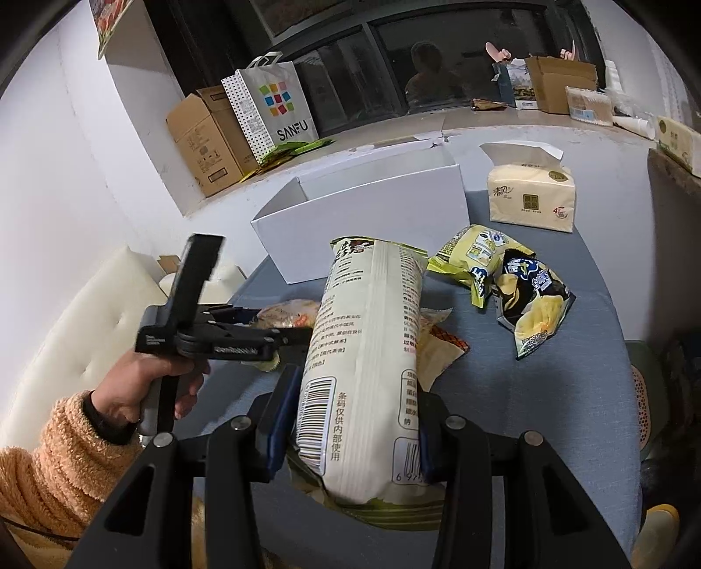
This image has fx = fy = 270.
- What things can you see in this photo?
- Snack bags, a white box, a pack of tissues, cardboard boxes, a shopping bag, a table, a window, a hand and a black gripper.
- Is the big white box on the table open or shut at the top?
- It is open at the top.
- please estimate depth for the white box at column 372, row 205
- 31.0 centimetres from the camera.
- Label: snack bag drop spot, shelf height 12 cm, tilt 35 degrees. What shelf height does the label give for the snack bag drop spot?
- The label gives a shelf height of 12 cm.
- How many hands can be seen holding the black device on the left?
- One hand is holding it.
